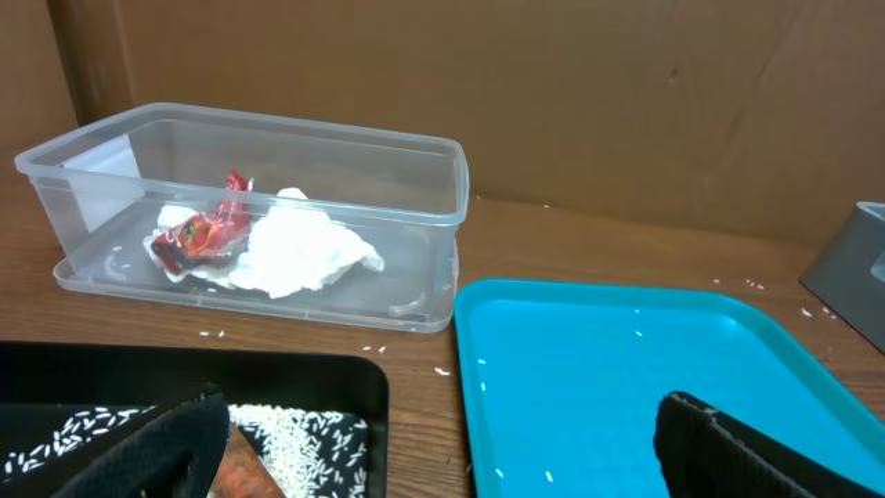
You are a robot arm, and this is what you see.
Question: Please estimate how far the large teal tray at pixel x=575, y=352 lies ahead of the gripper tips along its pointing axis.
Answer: 22.0 cm from the fingertips.

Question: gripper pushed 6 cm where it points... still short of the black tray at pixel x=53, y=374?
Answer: Yes

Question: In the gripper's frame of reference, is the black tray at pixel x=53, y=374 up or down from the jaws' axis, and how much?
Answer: The up/down move of the end effector in its own frame that lines it up with the black tray at pixel x=53, y=374 is 10.2 cm down.

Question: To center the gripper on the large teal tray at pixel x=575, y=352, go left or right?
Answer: right

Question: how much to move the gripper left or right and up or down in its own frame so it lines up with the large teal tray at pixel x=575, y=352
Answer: Shift 10.7 cm to the right and 16.2 cm down.

